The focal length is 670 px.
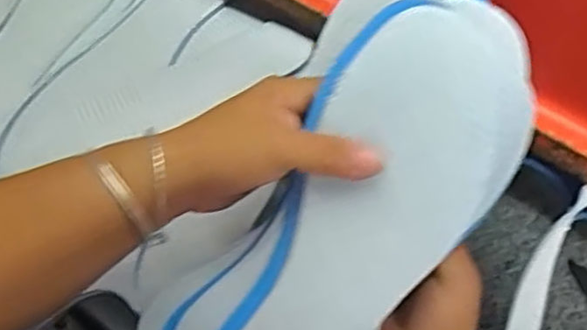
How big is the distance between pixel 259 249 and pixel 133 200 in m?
0.083

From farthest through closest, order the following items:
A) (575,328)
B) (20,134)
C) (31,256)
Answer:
(20,134) > (575,328) > (31,256)

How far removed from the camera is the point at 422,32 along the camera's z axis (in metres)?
0.356

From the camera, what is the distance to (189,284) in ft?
1.425

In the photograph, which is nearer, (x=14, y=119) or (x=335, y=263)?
(x=335, y=263)

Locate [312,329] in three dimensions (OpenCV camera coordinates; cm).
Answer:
(1.1, 9.7, 39.4)

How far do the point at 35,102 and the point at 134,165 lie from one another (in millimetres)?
228

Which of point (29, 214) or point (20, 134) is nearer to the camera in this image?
point (29, 214)

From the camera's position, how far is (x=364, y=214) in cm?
37.8

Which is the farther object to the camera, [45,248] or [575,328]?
[575,328]

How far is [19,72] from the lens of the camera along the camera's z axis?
1.887 ft

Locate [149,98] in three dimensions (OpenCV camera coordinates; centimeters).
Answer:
(-12.2, -5.6, 56.8)

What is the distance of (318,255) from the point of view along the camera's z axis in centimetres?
38.7

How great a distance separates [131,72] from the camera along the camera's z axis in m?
0.578

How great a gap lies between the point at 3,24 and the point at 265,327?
387 millimetres

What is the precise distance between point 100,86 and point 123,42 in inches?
2.06

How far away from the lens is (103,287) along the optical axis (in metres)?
0.459

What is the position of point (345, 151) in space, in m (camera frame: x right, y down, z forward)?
(0.028, -0.007, 0.365)

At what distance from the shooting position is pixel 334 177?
0.376 m

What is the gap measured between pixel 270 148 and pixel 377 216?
0.231ft

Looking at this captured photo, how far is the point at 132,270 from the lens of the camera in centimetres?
46.2

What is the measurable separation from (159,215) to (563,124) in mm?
286

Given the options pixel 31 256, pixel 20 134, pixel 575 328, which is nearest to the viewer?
pixel 31 256
